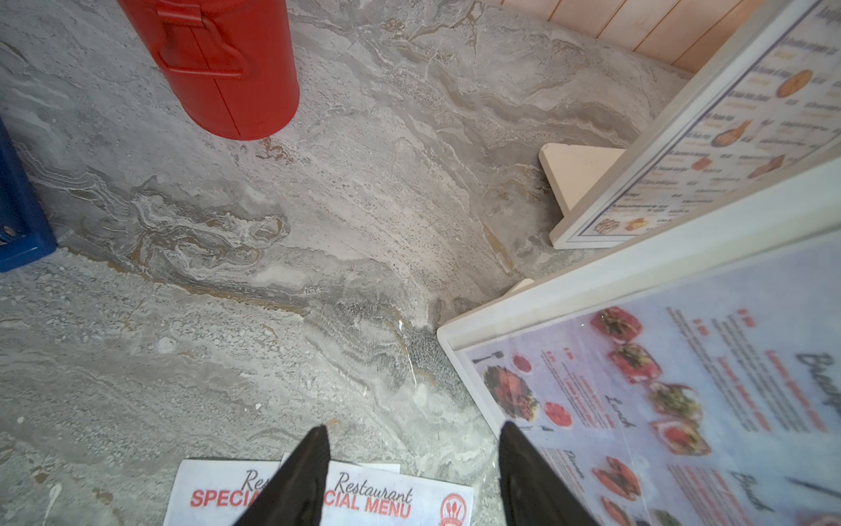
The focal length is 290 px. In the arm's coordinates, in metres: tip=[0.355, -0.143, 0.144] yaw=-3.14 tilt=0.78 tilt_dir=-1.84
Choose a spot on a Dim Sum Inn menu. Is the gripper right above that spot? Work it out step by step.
Dim Sum Inn menu: pixel (673, 395)
Going straight down, the gripper lands at: (368, 392)
Error right in the picture: about 0.110 m
Error up in the picture: about 0.008 m
Picture right, in the arm's axes = (cos(yaw), sin(yaw)) = (cos(-3.14), sin(-3.14)) = (-1.000, -0.002)
Picture up, in the arm's axes = (-sin(yaw), cos(yaw)) = (0.002, -1.000)
Move = error right * picture right + error up * picture up = 0.110 * (-1.000, -0.002) + 0.008 * (0.002, -1.000) = (-0.110, -0.008) m
New position = tip + move = (0.355, -0.143) + (-0.110, -0.008) = (0.245, -0.151) m
Distance to move = sqrt((-0.110)^2 + (-0.008)^2) = 0.110 m
Lined up (within 0.02 m)? 0.110 >= 0.02, so no
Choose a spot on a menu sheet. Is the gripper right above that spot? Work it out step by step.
Menu sheet: pixel (684, 183)
Going straight down, the gripper lands at: (368, 392)
Error right in the picture: about 0.226 m
Error up in the picture: about 0.143 m
Picture right, in the arm's axes = (cos(yaw), sin(yaw)) = (cos(-3.14), sin(-3.14)) = (-1.000, -0.002)
Picture up, in the arm's axes = (-sin(yaw), cos(yaw)) = (0.002, -1.000)
Move = error right * picture right + error up * picture up = 0.226 * (-1.000, -0.002) + 0.143 * (0.002, -1.000) = (-0.226, -0.143) m
New position = tip + move = (0.355, -0.143) + (-0.226, -0.143) = (0.129, -0.286) m
Distance to move = sqrt((-0.226)^2 + (-0.143)^2) = 0.267 m
Lined up (within 0.02 m)? 0.267 >= 0.02, so no
